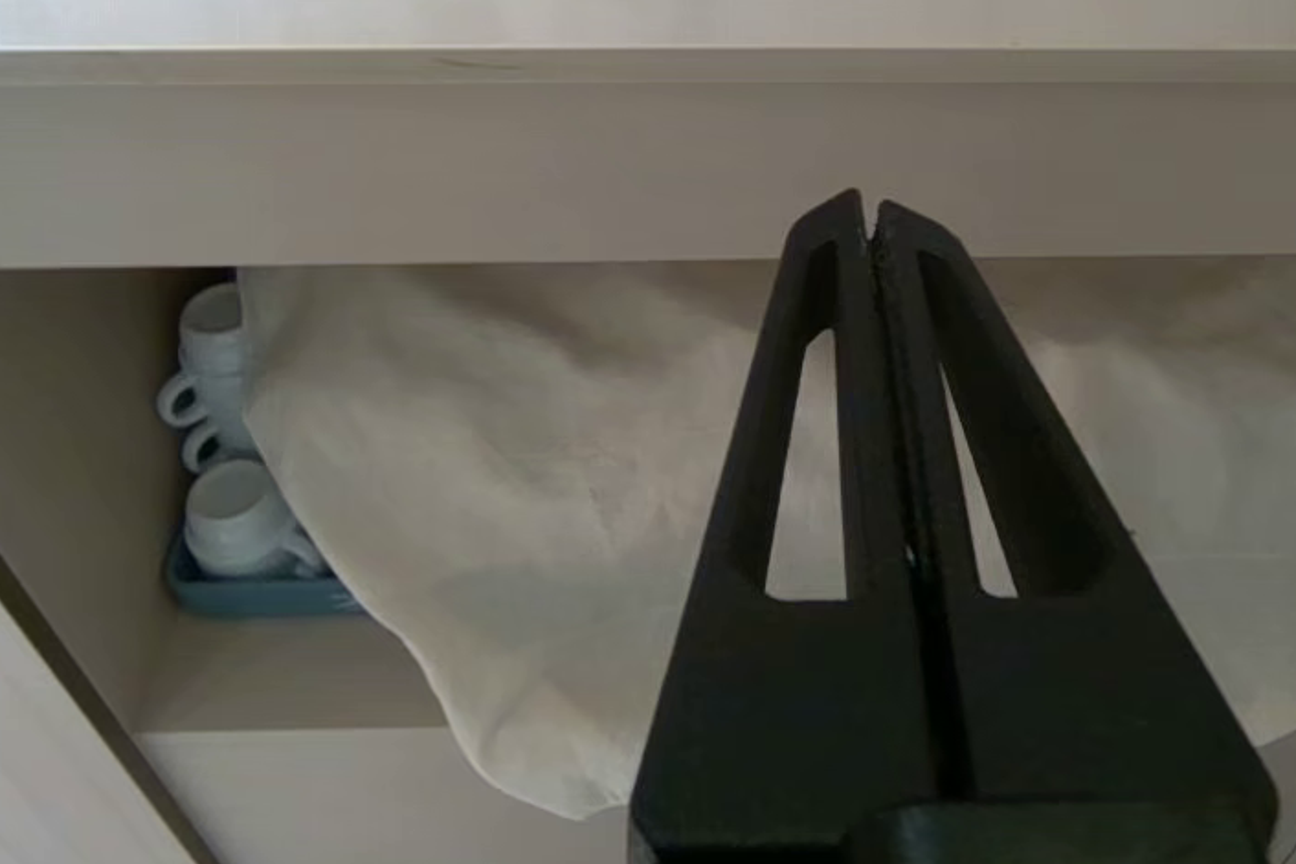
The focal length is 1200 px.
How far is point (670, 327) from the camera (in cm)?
71.3
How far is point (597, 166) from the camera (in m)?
0.45
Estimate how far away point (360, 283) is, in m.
0.72
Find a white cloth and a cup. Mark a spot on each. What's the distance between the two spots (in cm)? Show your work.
White cloth: pixel (492, 400), depth ≈ 72.3 cm
Cup: pixel (246, 543), depth ≈ 76.9 cm
Difference across the image ≈ 19.7 cm
Depth difference = 76.9 - 72.3 = 4.6 cm
Total distance = √(difference across the image² + depth difference²) = √(19.7² + 4.6²) = 20.2 cm
